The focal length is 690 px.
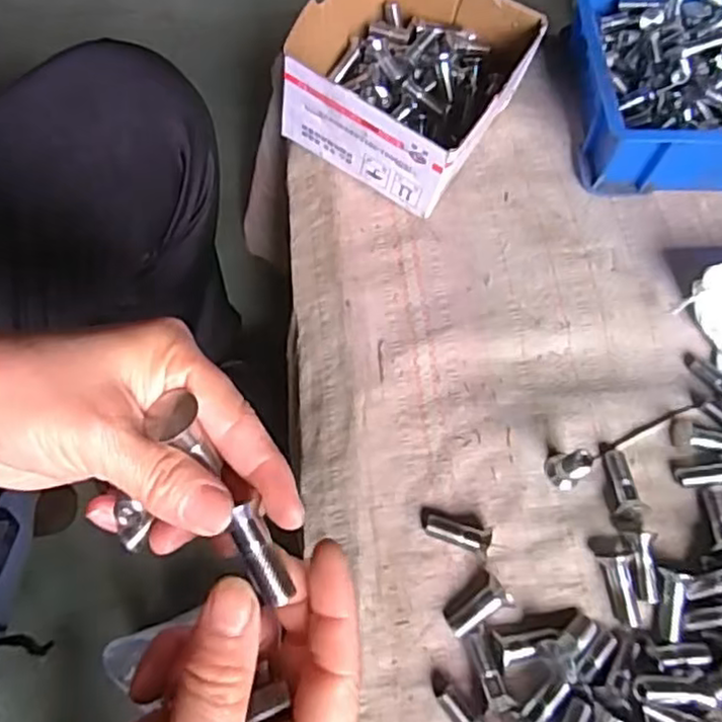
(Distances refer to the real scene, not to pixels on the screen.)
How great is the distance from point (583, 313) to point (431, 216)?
4.73 inches

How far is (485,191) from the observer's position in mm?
500

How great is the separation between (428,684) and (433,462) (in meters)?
0.11

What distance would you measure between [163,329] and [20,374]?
1.96 inches

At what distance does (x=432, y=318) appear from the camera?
461 millimetres

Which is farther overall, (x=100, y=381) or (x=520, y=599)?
(x=520, y=599)

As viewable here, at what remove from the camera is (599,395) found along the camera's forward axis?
459mm

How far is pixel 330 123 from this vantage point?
1.468ft

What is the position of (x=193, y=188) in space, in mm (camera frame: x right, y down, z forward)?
(-105, -109, 415)

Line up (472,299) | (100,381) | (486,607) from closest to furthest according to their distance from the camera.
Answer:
(100,381) < (486,607) < (472,299)

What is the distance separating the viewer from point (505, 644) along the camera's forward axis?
39.9 cm

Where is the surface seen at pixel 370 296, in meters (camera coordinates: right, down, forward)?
(0.005, -0.046, 0.461)

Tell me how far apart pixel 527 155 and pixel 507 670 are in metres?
0.34

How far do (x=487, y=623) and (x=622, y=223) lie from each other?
0.28 m

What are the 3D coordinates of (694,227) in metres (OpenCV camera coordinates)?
(0.238, -0.100, 0.506)

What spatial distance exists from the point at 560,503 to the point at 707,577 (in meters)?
0.08

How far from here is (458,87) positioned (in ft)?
1.59

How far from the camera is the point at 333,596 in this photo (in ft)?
0.84

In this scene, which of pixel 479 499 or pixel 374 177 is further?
pixel 374 177

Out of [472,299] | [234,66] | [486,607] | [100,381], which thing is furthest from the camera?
[234,66]

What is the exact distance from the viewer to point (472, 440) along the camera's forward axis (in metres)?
0.44

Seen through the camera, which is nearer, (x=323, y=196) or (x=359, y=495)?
(x=359, y=495)

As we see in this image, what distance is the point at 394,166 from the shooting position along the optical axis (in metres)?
0.45
